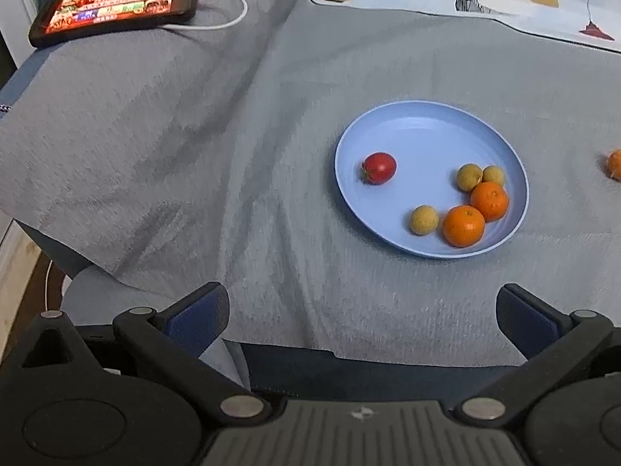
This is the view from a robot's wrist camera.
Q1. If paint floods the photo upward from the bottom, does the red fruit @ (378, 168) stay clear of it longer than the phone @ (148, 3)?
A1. no

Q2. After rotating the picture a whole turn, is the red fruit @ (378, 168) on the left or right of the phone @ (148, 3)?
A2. right

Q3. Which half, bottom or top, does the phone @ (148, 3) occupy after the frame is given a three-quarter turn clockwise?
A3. bottom

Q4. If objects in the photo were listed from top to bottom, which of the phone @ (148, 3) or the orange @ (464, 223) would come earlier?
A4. the phone

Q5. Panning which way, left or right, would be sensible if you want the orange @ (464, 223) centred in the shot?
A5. right

